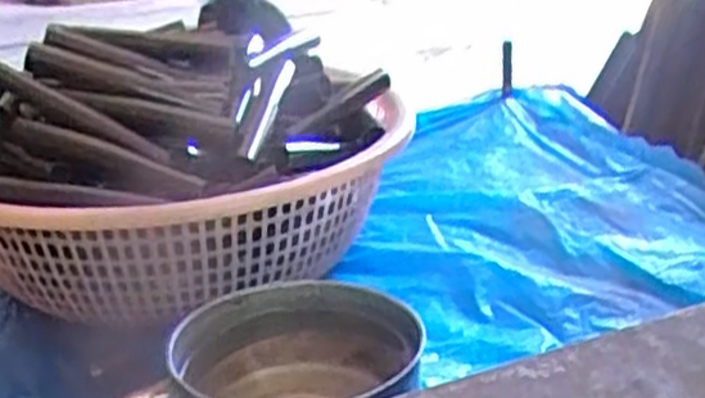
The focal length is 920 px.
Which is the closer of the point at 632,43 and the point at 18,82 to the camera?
the point at 18,82

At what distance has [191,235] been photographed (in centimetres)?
60.8

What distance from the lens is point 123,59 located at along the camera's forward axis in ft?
2.19

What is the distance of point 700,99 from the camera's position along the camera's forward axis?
4.457 feet

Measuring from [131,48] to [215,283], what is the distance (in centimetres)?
19.7

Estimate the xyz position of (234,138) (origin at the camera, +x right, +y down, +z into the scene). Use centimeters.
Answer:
(-8.7, -4.5, 67.2)

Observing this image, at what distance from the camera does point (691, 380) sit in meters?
0.33

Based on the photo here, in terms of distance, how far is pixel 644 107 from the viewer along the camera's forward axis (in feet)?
4.76

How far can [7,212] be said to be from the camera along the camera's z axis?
0.59 meters

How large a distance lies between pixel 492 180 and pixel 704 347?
1.758 ft

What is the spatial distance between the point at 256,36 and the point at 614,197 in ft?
1.16

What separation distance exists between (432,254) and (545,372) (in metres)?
0.42

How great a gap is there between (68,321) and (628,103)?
3.401ft

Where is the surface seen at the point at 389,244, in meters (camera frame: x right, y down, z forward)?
(0.032, 0.039, 0.782)

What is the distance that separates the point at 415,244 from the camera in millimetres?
772

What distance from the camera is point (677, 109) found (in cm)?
142.1

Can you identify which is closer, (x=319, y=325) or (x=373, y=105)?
(x=319, y=325)

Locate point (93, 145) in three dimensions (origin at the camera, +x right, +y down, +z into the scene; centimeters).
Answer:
(-18.0, -3.7, 62.9)

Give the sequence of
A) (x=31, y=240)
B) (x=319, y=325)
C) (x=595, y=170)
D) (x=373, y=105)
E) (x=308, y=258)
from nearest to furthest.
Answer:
(x=319, y=325)
(x=31, y=240)
(x=308, y=258)
(x=373, y=105)
(x=595, y=170)

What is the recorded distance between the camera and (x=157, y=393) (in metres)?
0.46

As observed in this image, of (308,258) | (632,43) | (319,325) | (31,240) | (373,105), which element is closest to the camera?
(319,325)

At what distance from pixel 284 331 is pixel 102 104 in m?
0.22

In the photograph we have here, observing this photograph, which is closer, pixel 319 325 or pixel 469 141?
pixel 319 325
